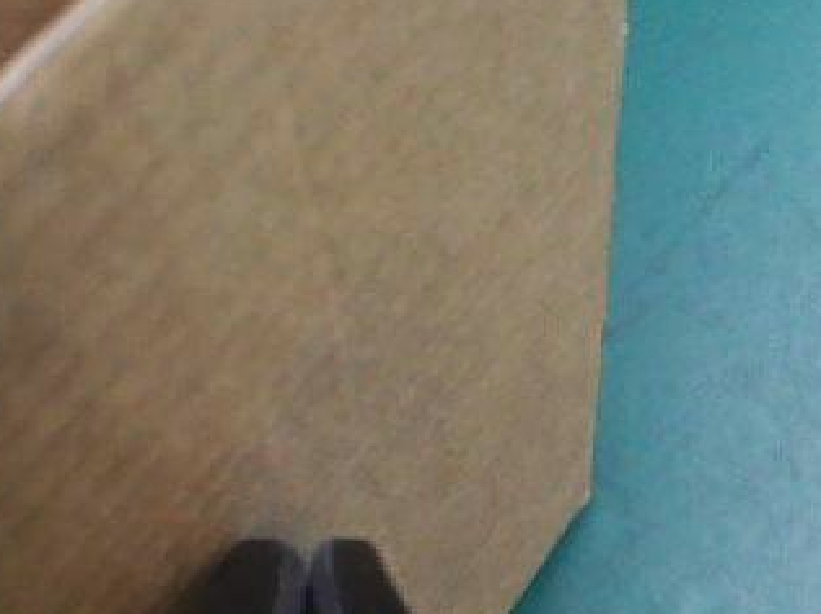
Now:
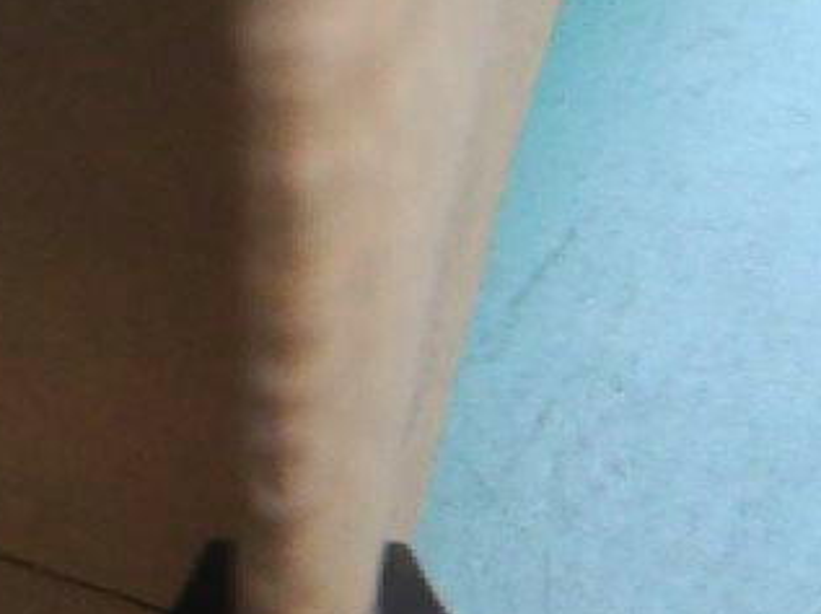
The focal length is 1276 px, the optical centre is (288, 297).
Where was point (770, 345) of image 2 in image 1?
out of view
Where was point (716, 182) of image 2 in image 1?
out of view
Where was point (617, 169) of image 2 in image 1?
out of view
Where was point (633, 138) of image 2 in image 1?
out of view
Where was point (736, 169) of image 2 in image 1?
out of view
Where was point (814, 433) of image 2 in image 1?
out of view
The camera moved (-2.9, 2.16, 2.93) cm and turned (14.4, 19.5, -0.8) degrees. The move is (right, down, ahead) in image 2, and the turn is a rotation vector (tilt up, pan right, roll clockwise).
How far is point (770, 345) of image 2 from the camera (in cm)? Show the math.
Match in image 1: out of view, so can't triangulate
Estimated depth ~ 26.3 cm
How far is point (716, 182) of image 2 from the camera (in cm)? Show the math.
Match in image 1: out of view, so can't triangulate
Estimated depth ~ 28.7 cm
